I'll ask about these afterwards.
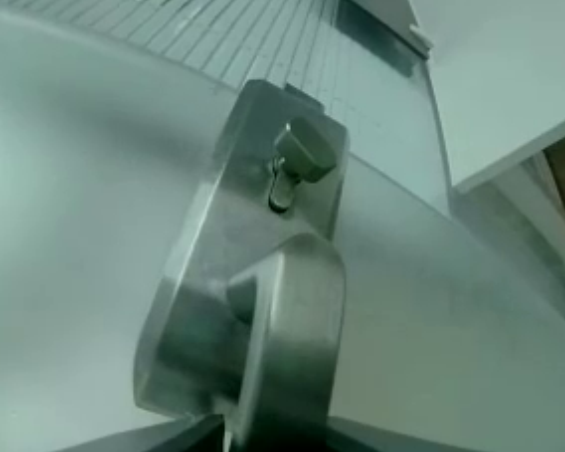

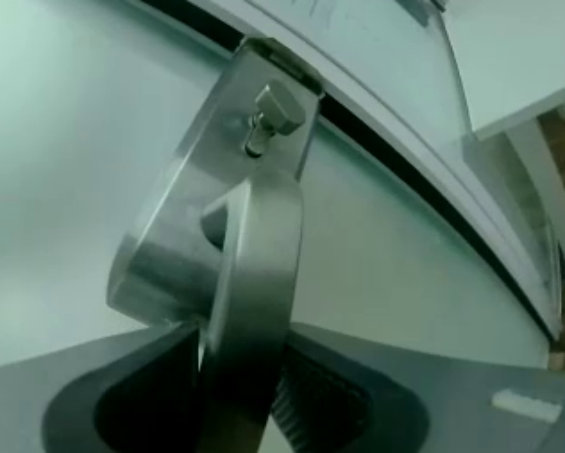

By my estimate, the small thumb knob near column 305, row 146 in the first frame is 138 mm from the camera.
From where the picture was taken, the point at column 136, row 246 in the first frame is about 179 mm away.
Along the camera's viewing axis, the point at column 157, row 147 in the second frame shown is 128 mm out.
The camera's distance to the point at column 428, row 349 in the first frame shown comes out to 292 mm.
